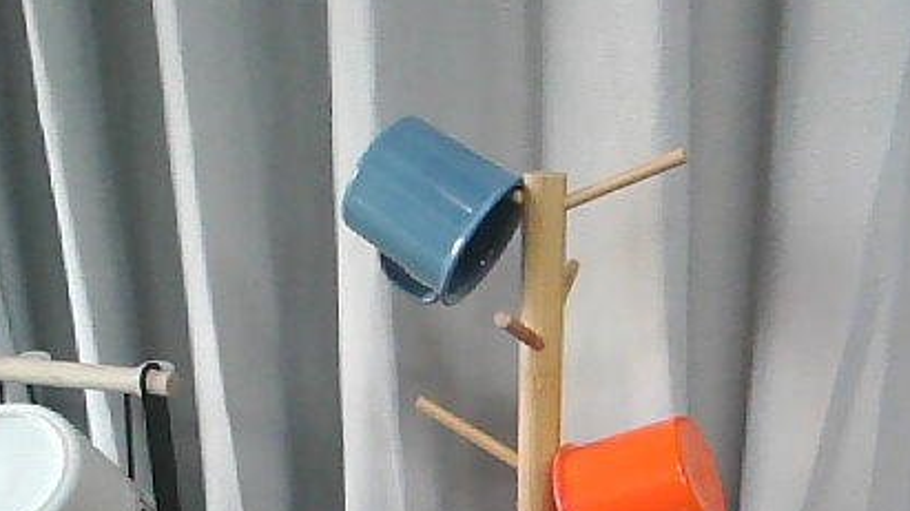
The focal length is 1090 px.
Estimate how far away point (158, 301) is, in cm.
75.4
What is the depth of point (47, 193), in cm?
72.6
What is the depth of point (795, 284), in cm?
63.9
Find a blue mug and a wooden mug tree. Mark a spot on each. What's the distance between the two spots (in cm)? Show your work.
Blue mug: pixel (430, 206), depth ≈ 52.0 cm
Wooden mug tree: pixel (539, 434), depth ≈ 56.5 cm
Gap in the image plane ≈ 12.0 cm
Depth gap = 56.5 - 52.0 = 4.5 cm
Straight-line distance = sqrt(gap in the image plane^2 + depth gap^2) = sqrt(12.0^2 + 4.5^2) = 12.8 cm
